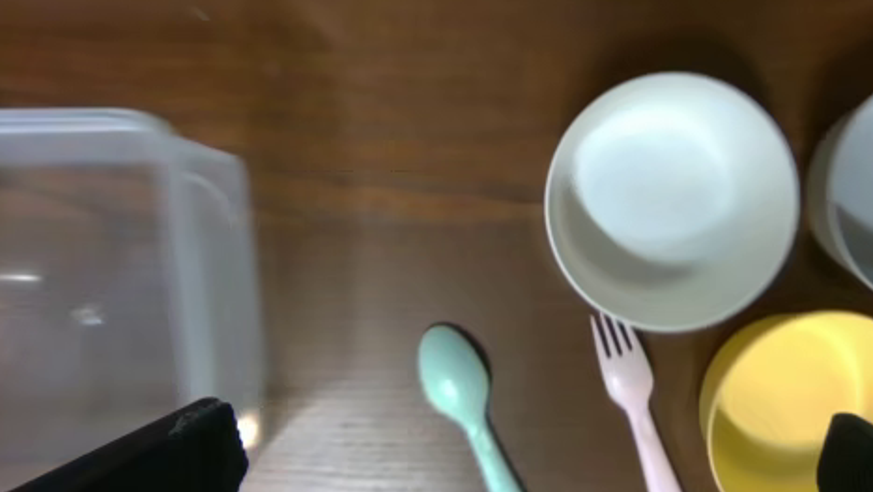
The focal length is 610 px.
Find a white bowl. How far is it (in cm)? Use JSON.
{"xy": [670, 197], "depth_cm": 32.6}
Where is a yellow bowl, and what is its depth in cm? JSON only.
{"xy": [808, 367], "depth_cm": 33.7}
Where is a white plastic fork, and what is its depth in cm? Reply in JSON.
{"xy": [625, 365], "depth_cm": 32.5}
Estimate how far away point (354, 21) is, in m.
0.311
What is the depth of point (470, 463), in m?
0.331
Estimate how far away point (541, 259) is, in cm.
32.6
